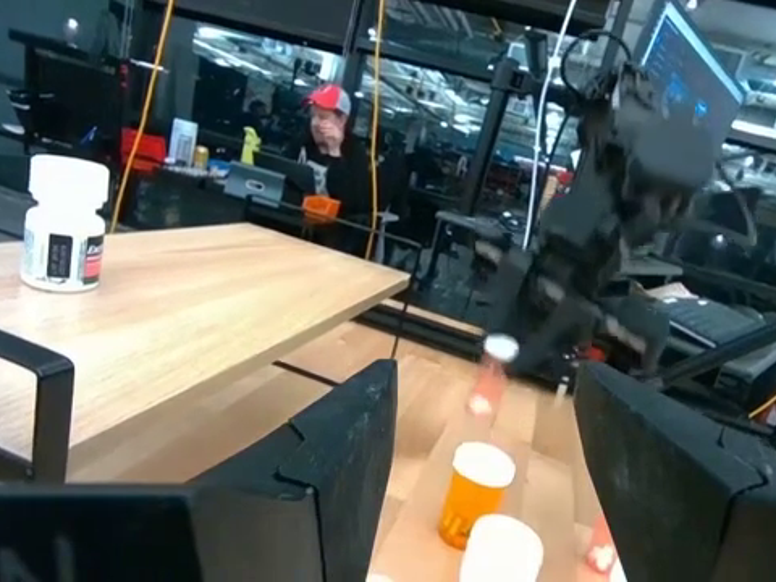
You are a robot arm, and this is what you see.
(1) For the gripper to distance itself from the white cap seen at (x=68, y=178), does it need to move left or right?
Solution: Right
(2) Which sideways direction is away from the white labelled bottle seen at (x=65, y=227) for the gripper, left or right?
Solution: Right
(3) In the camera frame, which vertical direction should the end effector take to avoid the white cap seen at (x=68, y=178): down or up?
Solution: Down
